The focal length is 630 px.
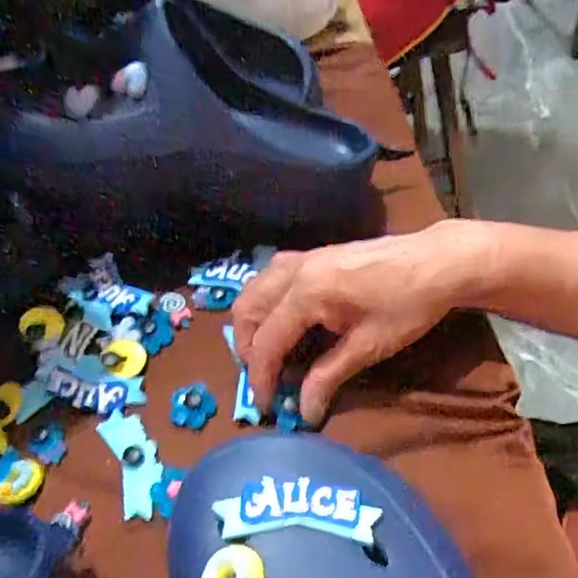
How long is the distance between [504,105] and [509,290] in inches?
52.56

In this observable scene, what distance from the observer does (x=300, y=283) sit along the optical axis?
1.023 ft

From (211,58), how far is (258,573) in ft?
0.98

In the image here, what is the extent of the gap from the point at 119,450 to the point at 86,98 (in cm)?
19.6

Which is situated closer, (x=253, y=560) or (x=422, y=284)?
(x=253, y=560)

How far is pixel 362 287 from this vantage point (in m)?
0.30

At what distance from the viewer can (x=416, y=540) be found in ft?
0.81

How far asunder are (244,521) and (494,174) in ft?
5.09

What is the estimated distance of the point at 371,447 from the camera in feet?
1.06

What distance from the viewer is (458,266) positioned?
0.31 m

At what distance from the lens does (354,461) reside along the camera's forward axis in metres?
0.28

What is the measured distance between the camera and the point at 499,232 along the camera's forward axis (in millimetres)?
334

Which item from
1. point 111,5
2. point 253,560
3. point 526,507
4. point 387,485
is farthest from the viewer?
point 111,5

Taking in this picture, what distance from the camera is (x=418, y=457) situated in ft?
1.04

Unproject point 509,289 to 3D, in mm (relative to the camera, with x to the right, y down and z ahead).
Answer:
(114, 0, 320)

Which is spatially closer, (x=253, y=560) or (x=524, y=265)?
(x=253, y=560)

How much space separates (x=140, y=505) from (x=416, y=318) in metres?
0.17

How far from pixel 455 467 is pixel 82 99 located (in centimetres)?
28.4

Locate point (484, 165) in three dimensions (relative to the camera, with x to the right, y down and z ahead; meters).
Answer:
(0.505, -0.319, 1.608)

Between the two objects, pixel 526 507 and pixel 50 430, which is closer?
pixel 526 507

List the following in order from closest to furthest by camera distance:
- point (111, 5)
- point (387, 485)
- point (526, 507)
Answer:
point (387, 485)
point (526, 507)
point (111, 5)

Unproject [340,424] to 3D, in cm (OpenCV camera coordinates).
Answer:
(2.8, 7.3, 33.6)

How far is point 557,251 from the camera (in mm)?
328
